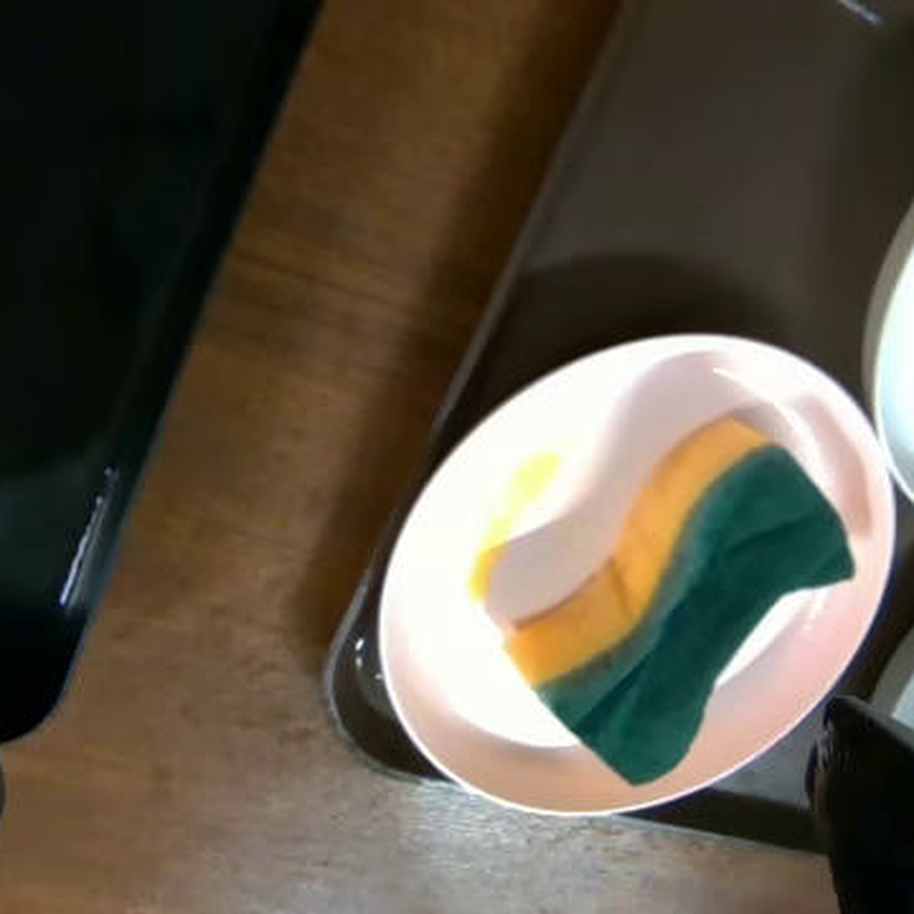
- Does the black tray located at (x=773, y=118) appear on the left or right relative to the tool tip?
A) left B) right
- B
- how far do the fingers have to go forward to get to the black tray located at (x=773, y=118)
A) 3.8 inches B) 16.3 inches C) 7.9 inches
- C
